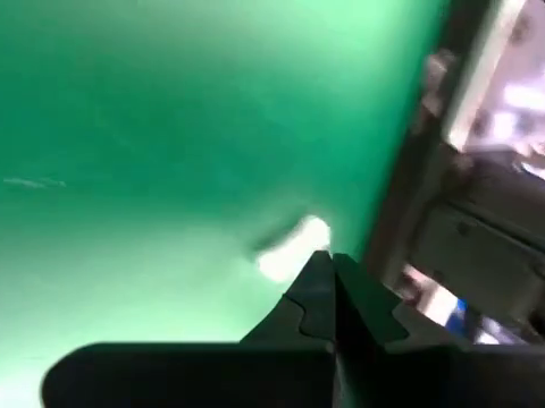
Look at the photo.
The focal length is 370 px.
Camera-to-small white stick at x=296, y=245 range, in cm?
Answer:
Around 12.7 cm.
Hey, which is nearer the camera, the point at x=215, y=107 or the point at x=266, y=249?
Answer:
The point at x=215, y=107 is nearer.
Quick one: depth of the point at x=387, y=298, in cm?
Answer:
7.2 cm, roughly.
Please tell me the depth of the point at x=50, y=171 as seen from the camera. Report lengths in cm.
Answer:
I'd estimate 7.0 cm.
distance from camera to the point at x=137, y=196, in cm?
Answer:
8.3 cm from the camera.
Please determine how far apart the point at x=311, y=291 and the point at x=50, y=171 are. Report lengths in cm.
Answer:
Approximately 5.5 cm.
